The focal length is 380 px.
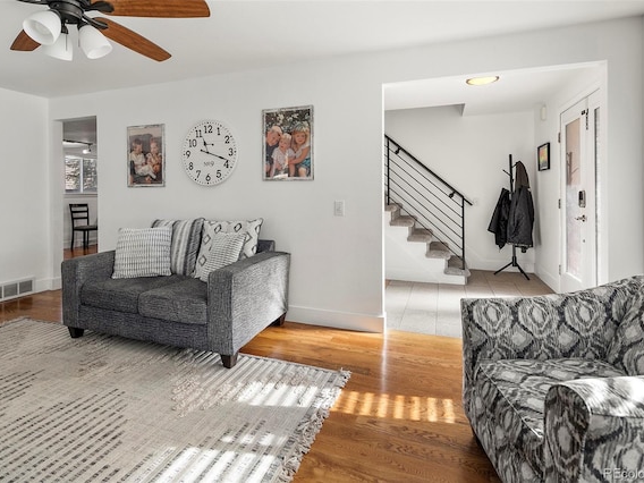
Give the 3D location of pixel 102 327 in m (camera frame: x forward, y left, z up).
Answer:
(2.74, 1.60, -0.62)

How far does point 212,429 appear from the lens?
1.80 metres

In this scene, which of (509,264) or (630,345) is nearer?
(630,345)

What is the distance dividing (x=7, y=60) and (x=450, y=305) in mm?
4594

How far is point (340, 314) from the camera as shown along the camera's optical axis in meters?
3.25

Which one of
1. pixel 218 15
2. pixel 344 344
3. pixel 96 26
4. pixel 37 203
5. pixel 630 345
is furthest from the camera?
pixel 37 203

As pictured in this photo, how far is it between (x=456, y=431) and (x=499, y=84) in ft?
11.6

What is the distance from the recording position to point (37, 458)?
5.12 ft

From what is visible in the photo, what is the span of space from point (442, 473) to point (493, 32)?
2.75 metres

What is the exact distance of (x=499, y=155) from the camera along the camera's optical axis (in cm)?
551

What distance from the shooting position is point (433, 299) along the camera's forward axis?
4.20m

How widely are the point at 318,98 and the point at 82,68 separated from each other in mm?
2094

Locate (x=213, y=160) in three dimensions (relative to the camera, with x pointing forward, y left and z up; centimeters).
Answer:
(356, 102, 76)

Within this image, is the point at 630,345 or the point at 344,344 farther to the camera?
the point at 344,344

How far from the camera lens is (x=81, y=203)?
8.42m

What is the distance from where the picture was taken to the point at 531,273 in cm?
543

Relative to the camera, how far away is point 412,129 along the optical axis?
5.83m

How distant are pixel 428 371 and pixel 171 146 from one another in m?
3.06

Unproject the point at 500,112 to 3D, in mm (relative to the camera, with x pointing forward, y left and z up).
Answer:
(5387, -2489, 1797)

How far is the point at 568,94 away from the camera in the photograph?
396 centimetres

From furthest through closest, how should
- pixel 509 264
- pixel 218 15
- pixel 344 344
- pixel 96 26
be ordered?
pixel 509 264 > pixel 344 344 > pixel 218 15 > pixel 96 26

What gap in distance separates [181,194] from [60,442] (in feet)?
8.12
